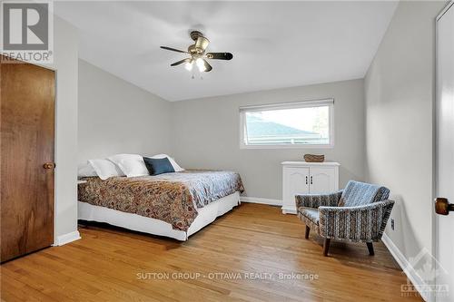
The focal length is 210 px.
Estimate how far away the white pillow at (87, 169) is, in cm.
339.1
